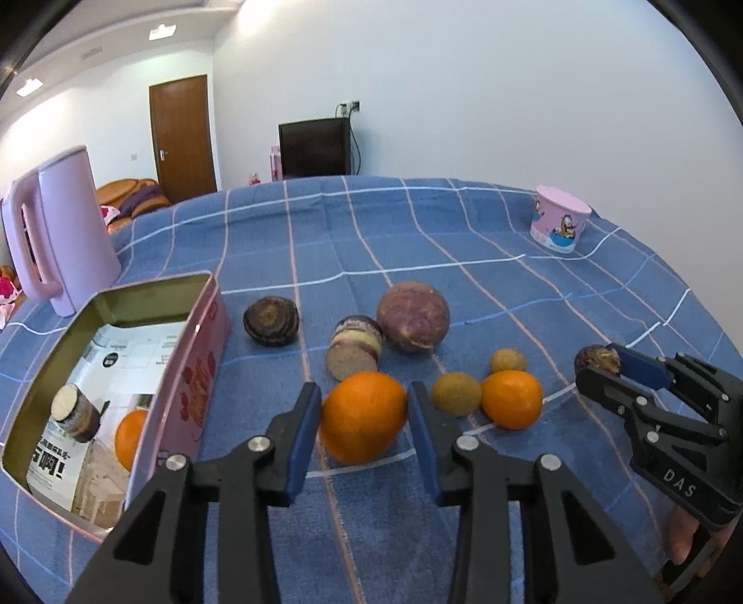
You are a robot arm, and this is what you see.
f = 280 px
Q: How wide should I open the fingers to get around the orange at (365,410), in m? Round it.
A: 0.03 meters
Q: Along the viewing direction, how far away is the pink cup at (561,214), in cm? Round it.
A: 33 centimeters
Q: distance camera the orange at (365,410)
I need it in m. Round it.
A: 0.11 meters
